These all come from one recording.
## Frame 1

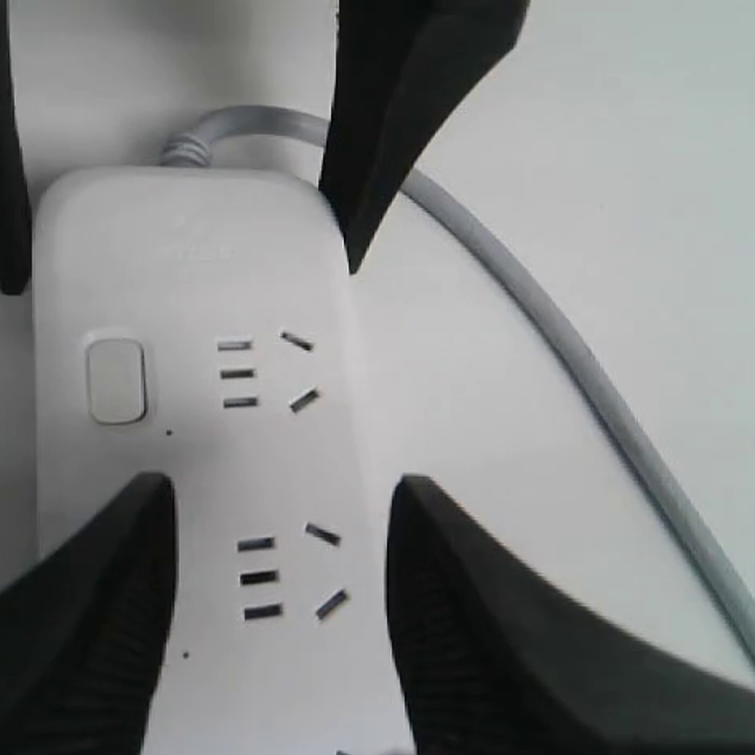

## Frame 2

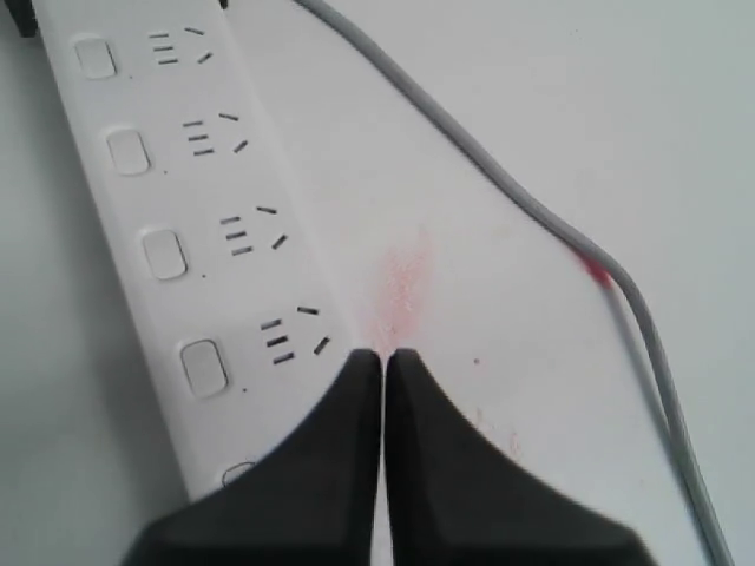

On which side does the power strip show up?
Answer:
Left
